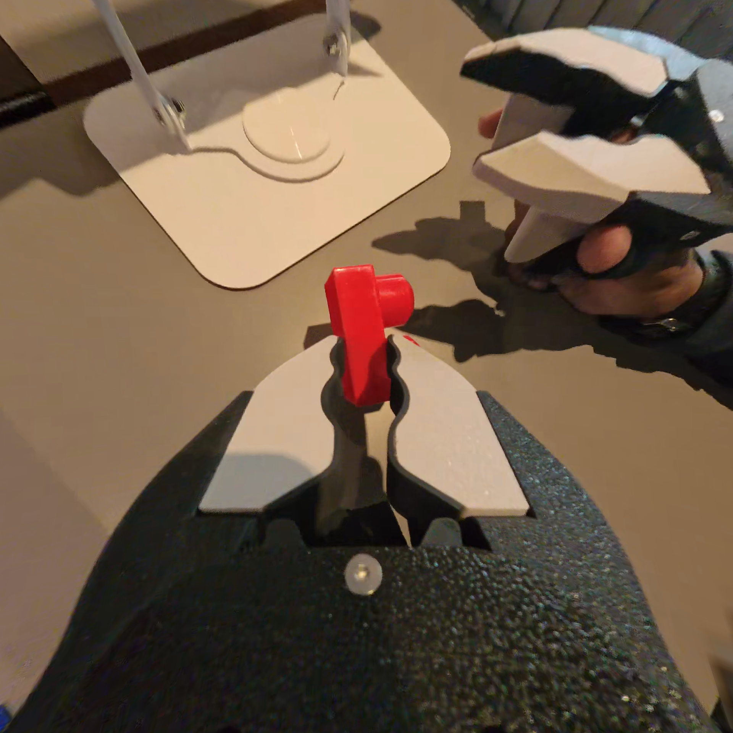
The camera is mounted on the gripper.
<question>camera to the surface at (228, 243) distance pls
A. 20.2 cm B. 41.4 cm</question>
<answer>A</answer>
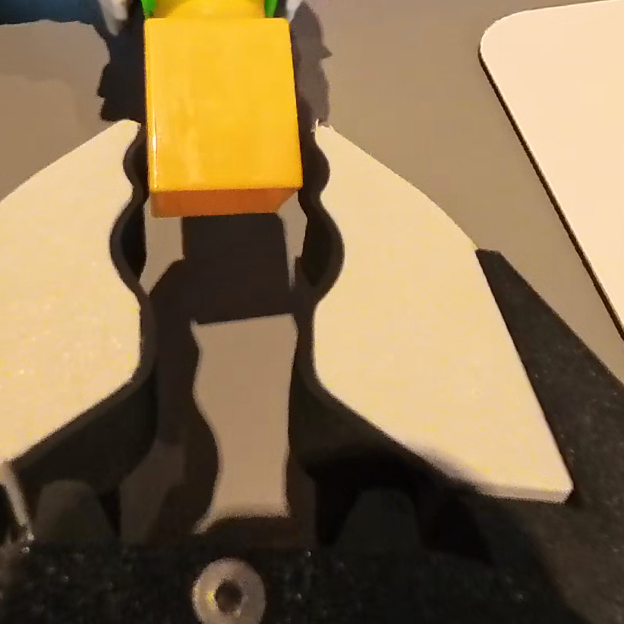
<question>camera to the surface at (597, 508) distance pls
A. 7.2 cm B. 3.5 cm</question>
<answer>A</answer>
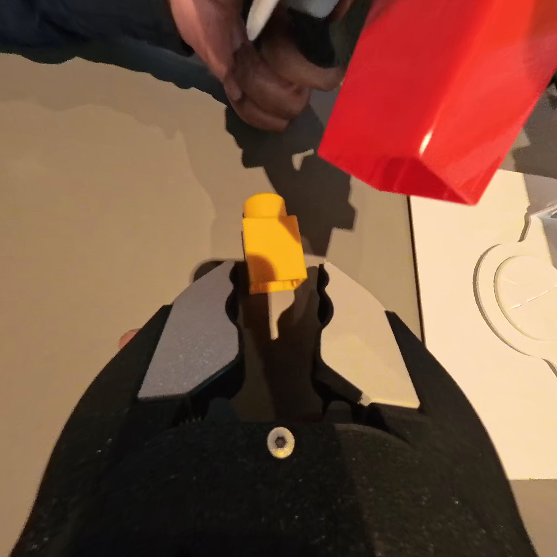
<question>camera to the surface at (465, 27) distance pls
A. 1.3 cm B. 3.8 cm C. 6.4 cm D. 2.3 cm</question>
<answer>B</answer>
